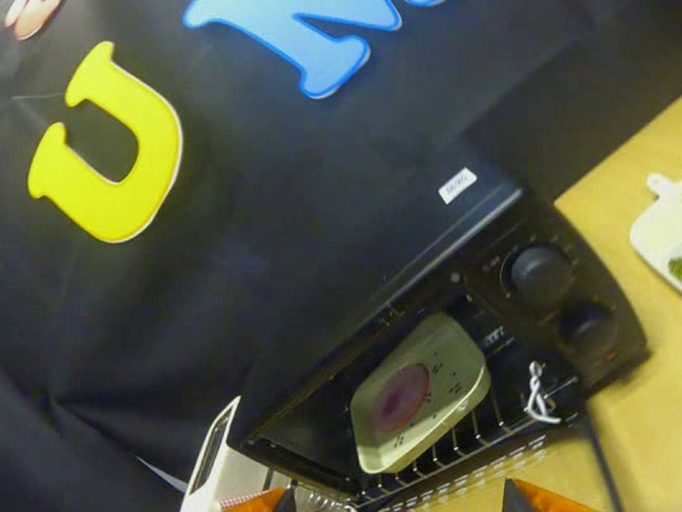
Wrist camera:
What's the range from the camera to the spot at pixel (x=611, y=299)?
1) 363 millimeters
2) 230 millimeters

2

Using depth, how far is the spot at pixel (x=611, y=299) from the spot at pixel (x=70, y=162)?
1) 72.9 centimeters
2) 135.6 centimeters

1

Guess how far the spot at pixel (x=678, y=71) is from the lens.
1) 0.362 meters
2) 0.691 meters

1

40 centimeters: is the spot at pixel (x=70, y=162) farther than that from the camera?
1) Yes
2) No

1

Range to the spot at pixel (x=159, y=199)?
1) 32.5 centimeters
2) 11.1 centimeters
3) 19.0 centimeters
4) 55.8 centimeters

4

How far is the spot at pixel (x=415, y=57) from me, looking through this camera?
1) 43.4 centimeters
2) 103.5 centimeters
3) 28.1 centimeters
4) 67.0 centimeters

1

